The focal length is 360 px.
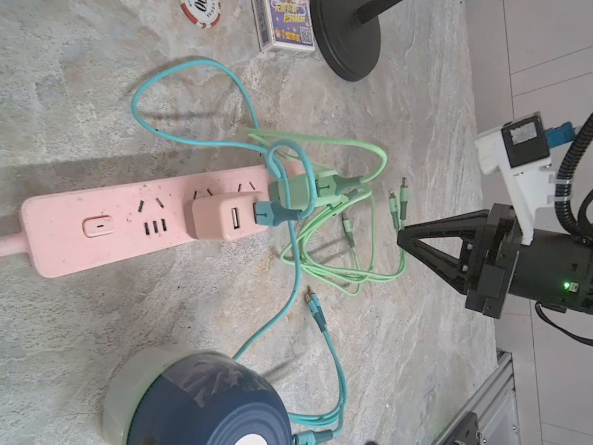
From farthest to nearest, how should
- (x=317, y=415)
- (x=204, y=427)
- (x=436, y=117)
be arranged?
(x=436, y=117), (x=317, y=415), (x=204, y=427)

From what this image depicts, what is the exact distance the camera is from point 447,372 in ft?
1.92

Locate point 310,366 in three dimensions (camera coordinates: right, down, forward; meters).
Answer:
(0.012, 0.140, 0.367)

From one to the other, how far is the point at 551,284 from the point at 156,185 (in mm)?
323

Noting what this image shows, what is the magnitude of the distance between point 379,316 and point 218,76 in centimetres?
31.9

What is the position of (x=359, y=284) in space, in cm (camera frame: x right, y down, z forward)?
(7.0, 7.0, 43.3)

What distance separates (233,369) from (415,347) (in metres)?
0.40

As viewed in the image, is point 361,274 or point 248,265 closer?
point 248,265

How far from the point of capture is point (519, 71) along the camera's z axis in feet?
2.28

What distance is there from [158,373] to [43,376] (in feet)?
0.25

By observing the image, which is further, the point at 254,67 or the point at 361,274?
the point at 361,274

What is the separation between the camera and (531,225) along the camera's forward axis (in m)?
0.33

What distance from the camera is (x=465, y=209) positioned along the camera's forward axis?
2.181 ft

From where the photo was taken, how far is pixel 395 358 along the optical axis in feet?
1.59

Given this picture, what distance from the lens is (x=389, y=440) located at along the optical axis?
46.3 centimetres

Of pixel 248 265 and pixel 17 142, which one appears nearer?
pixel 17 142

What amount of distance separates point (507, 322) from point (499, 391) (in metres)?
0.13

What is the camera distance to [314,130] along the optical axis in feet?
1.30

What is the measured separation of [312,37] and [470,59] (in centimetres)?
48.6

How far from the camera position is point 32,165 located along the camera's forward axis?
208 mm

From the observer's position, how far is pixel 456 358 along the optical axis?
61.2cm

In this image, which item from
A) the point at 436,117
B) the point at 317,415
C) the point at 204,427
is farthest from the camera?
the point at 436,117

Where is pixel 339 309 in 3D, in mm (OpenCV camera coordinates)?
(45, 92, 407)
